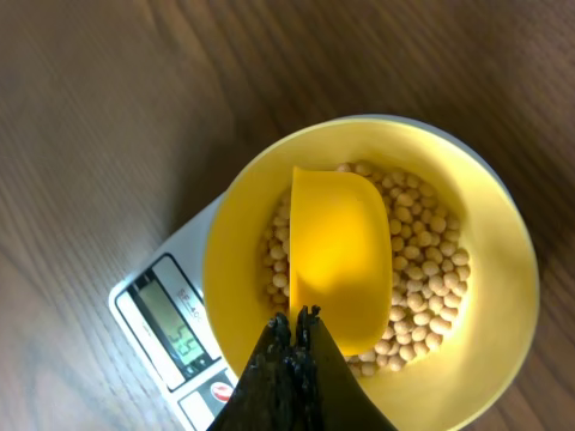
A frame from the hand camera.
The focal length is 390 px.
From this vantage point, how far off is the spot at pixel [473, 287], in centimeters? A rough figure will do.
It's roughly 16 cm from the lens.
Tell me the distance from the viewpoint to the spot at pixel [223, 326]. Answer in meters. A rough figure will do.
0.16 m from the camera.
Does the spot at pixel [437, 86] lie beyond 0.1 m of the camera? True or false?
true
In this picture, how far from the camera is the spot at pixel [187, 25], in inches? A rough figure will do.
Around 10 in.
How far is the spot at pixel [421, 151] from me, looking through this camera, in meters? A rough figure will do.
It's about 0.15 m away.
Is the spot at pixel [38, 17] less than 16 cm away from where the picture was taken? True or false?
false
